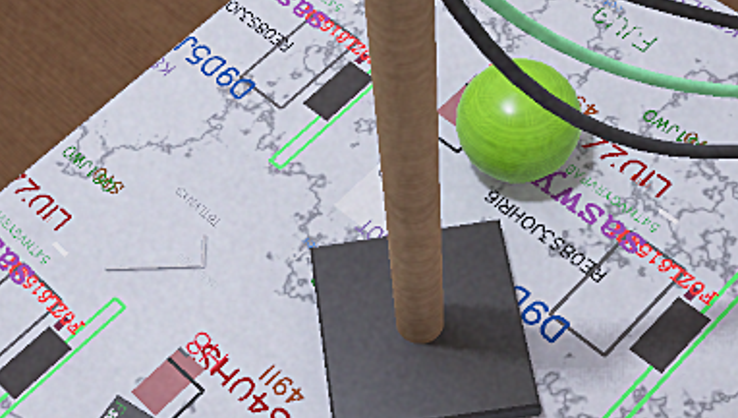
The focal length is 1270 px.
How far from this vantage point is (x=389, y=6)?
0.47 metres

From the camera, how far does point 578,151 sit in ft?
2.58

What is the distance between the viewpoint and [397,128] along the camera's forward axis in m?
0.53

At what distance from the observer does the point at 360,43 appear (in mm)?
842

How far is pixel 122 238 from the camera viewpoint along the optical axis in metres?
0.78

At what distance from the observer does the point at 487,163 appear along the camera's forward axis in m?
0.74

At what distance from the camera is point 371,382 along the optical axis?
69.8cm

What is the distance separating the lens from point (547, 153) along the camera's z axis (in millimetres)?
733

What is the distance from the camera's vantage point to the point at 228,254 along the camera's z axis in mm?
764
